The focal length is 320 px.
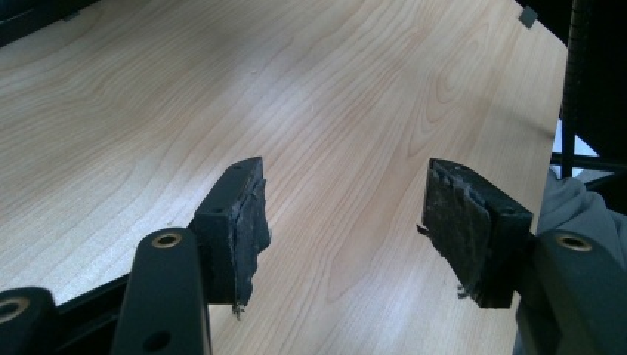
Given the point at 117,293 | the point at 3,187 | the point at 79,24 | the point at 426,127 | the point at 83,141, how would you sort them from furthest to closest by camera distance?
the point at 426,127
the point at 79,24
the point at 83,141
the point at 3,187
the point at 117,293

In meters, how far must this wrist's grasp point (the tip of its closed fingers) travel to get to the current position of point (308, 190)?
0.093

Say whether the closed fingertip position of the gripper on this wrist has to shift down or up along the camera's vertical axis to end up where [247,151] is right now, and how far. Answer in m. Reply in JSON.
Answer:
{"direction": "up", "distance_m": 0.024}

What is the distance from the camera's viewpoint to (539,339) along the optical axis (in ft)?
0.205

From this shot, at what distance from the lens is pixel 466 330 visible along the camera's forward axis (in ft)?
0.677

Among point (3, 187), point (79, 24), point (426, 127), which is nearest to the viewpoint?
point (3, 187)

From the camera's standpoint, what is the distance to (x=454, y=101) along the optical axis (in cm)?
29.7

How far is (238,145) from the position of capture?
0.200m

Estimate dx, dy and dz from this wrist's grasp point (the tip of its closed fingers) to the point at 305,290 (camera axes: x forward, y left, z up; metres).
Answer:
(0.066, 0.014, -0.056)

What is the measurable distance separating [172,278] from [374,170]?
188mm

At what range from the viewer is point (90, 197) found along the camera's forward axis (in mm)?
159

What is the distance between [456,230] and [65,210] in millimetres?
171

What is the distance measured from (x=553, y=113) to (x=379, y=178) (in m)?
0.263

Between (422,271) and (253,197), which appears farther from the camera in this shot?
(422,271)

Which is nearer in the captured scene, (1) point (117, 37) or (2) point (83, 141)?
(2) point (83, 141)

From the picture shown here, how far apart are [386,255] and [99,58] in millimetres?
213

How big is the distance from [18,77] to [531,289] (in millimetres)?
240

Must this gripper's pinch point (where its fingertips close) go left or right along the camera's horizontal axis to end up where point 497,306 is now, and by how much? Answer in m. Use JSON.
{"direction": "right", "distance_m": 0.036}

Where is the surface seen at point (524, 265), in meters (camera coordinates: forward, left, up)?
(0.073, -0.048, -0.020)

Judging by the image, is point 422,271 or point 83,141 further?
point 422,271

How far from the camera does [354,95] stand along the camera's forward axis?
0.831 feet

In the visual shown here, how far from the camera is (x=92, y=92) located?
0.180m

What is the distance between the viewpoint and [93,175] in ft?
0.538

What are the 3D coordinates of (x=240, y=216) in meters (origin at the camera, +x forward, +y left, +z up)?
(0.078, 0.018, -0.009)

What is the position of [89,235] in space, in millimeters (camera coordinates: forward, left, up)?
(153, 107, -28)

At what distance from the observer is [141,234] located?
0.528 ft

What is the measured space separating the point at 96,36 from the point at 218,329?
7.33 inches
